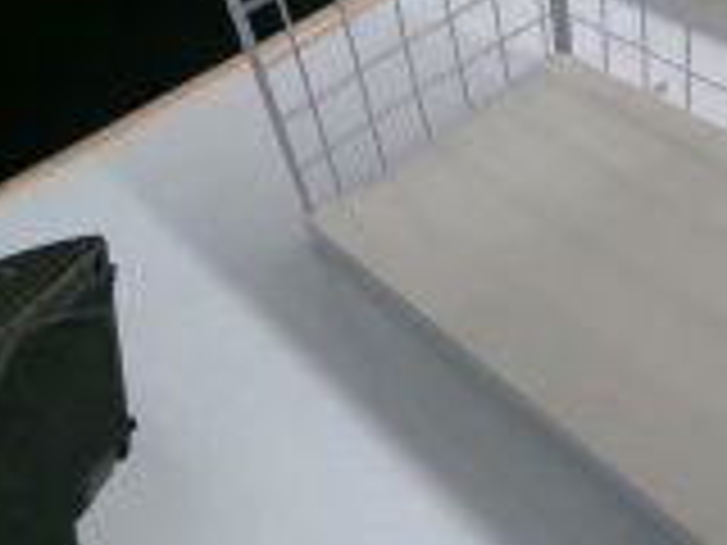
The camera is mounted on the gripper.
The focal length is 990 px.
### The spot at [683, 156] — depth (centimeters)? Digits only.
39.3

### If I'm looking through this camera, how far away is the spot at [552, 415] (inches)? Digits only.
12.8

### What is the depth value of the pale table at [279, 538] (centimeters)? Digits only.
33.9

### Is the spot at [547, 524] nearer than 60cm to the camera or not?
Yes.

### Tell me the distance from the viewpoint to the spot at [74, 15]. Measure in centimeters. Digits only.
121.5

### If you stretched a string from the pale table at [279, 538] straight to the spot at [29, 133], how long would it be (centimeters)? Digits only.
102.8

